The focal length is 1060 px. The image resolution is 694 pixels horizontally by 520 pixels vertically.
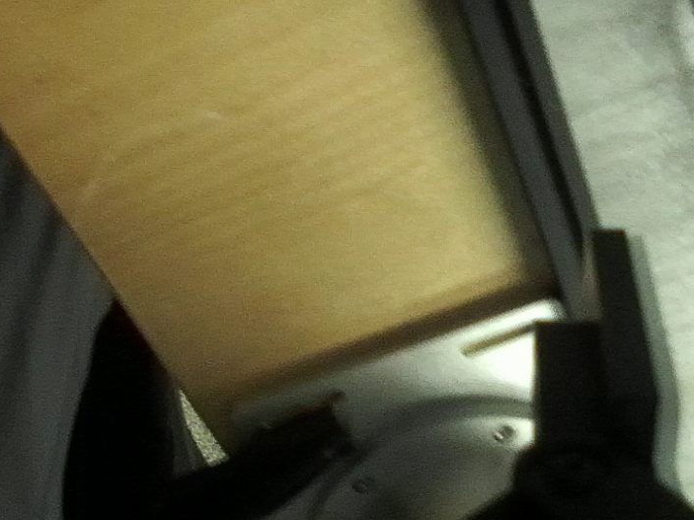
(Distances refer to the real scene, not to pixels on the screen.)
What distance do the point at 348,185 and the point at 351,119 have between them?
23 millimetres

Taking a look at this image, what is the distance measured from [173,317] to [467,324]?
0.102 metres

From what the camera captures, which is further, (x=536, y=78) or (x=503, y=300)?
(x=503, y=300)

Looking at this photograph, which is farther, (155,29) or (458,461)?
(458,461)

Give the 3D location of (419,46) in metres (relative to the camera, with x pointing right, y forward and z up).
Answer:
(0.023, 0.331, 0.066)

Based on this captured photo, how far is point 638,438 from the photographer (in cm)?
10.6

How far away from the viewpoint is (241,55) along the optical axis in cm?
32.8

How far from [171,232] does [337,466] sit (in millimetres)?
118

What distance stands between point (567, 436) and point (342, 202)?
0.251m

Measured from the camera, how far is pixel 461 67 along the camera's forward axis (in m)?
0.335

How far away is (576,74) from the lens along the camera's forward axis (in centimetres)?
34.1

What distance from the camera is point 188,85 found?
331 mm

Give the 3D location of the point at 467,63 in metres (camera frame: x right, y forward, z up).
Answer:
(0.038, 0.334, 0.062)

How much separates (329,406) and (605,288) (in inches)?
10.96

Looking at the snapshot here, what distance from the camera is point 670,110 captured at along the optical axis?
352 mm

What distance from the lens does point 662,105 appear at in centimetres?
35.1

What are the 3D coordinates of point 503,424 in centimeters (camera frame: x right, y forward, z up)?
(6.0, 40.0, -6.3)

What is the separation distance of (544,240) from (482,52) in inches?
2.96

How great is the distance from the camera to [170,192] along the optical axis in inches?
13.71

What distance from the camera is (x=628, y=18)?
13.08 inches
